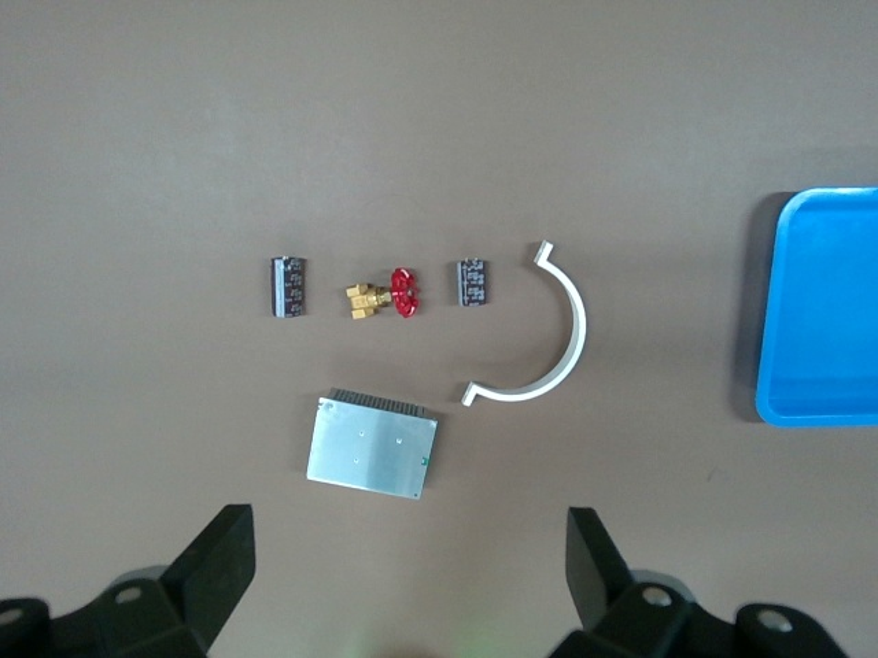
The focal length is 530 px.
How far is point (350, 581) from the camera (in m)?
0.662
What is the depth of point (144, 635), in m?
0.094
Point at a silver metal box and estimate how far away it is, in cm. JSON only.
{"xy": [373, 442], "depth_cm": 58.2}
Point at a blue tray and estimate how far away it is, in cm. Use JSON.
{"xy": [818, 366], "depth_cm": 61.2}
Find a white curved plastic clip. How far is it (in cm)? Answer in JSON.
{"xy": [553, 377], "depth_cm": 58.6}
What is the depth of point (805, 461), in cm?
64.1
